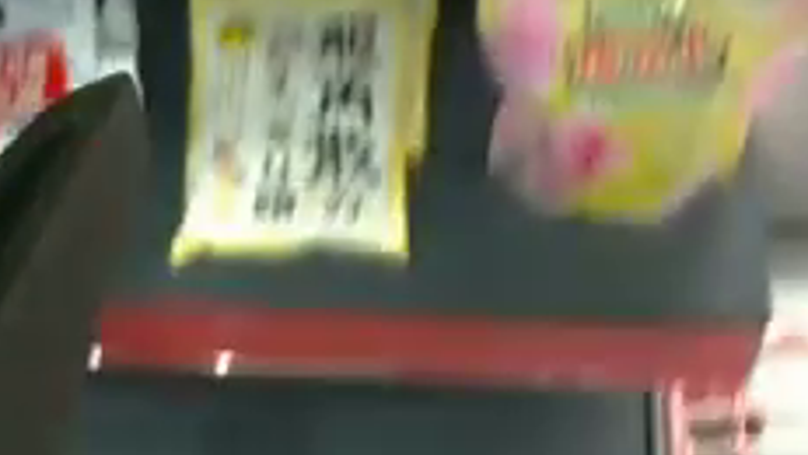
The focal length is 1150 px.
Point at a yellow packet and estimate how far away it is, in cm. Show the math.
Location: (295, 173)
Opposite edges: (189, 113), (402, 116)
Apparent span = sqrt((402 - 189)**2 + (116 - 113)**2) = 213 px
True span ~ 12.3 cm
Distance from the camera = focal length * true span / apparent span = 1150 * 12.3 / 213 = 66.4 cm
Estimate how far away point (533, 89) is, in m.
0.596
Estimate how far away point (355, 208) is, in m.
0.649
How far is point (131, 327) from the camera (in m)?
0.638
